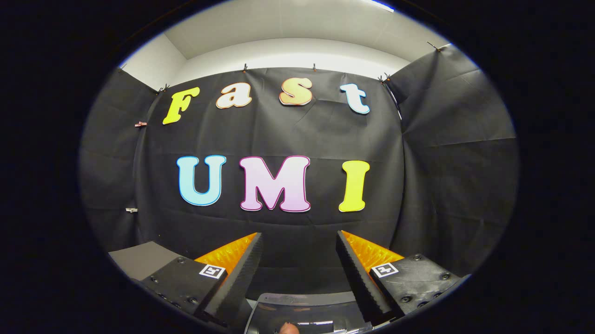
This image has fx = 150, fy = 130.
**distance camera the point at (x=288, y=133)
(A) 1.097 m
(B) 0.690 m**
(B)

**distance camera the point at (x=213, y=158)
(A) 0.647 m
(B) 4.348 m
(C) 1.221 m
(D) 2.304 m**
(A)

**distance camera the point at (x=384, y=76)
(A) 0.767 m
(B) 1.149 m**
(A)

